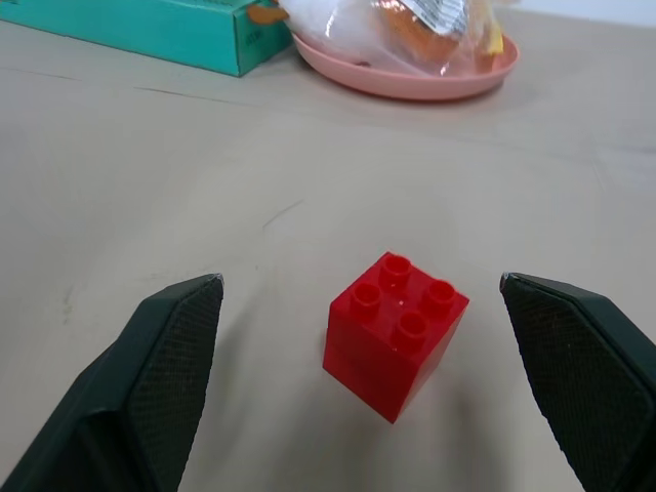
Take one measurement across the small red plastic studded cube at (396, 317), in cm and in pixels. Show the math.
True size ~ 4.3 cm
Edge pixels: (345, 385), (428, 276)
Size in the image = sqrt((428 - 345)**2 + (385 - 276)**2) = 137 px
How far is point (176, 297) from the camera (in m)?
0.078
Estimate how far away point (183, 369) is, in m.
0.074
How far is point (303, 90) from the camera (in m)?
0.290
